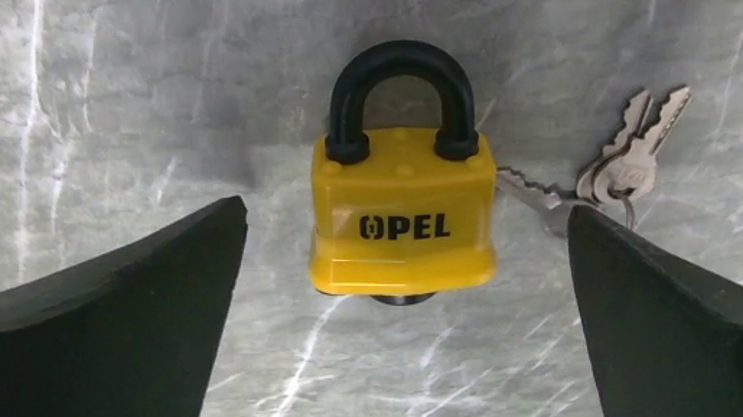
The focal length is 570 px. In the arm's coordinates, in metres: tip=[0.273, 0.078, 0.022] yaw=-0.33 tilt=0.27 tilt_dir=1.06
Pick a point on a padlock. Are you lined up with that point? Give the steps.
Padlock: at (404, 195)
Going straight down, the gripper lands at: (407, 215)
Gap right in the picture ≈ -0.001 m
Gap up in the picture ≈ 0.015 m
Picture right, in the arm's axes = (cos(yaw), sin(yaw)) = (cos(-0.33), sin(-0.33)) = (0.946, -0.324)
Picture up, in the arm's axes = (-sin(yaw), cos(yaw)) = (0.324, 0.946)
Move = gap right × picture right + gap up × picture up = -0.001 × (0.946, -0.324) + 0.015 × (0.324, 0.946) = (0.004, 0.015) m
Target = tip + move = (0.273, 0.078) + (0.004, 0.015) = (0.277, 0.093) m
Length of the move = √(0.004² + 0.015²) = 0.016 m
Lined up (within 0.02 m)? 0.016 < 0.02, so yes
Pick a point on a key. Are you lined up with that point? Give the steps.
Key: at (628, 176)
Going straight down, the gripper lands at: (407, 215)
Gap right in the picture ≈ 0.064 m
Gap up in the picture ≈ -0.001 m
Picture right, in the arm's axes = (cos(yaw), sin(yaw)) = (cos(-0.33), sin(-0.33)) = (0.946, -0.324)
Picture up, in the arm's axes = (-sin(yaw), cos(yaw)) = (0.324, 0.946)
Move = gap right × picture right + gap up × picture up = 0.064 × (0.946, -0.324) + (-0.001) × (0.324, 0.946) = (0.060, -0.022) m
Target = tip + move = (0.273, 0.078) + (0.060, -0.022) = (0.333, 0.056) m
Length of the move = √(0.060² + (-0.022)²) = 0.064 m
Lined up (within 0.02 m)? 0.064 ≥ 0.02, so no
